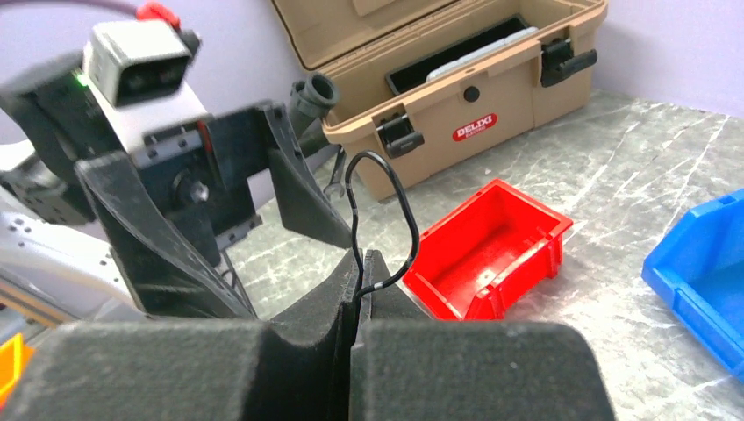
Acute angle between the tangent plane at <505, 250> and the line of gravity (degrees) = 87
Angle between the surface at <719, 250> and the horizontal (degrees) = 88
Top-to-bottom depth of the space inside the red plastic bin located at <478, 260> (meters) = 0.077
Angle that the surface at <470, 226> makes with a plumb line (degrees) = 2
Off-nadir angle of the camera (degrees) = 49
